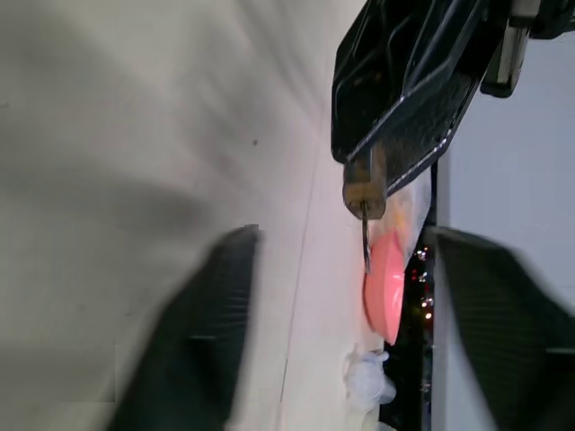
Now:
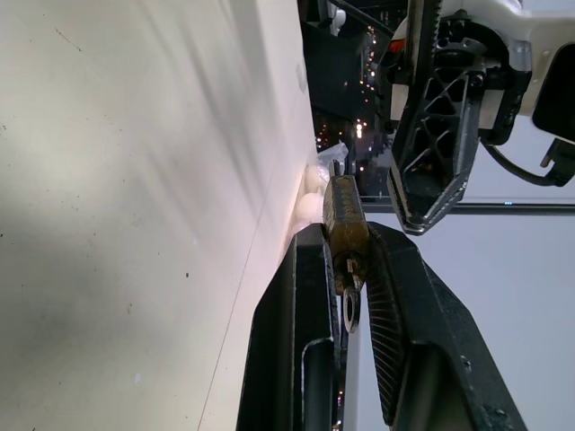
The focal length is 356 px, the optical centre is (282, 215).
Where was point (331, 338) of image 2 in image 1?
on the gripper
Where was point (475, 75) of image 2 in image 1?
out of view
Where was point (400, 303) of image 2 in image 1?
on the gripper
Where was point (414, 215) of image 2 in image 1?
on the gripper
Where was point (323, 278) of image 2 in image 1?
on the gripper
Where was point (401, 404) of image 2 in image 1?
on the gripper
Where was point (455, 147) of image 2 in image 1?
on the gripper
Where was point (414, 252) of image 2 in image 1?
on the gripper
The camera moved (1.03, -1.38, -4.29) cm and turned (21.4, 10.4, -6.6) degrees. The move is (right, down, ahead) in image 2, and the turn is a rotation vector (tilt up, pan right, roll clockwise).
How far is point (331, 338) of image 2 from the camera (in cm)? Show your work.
In image 1: it moves with the camera, so can't triangulate
Estimated depth ≈ 6.0 cm
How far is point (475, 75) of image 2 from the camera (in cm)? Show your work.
In image 1: out of view, so can't triangulate
Estimated depth ≈ 13.2 cm
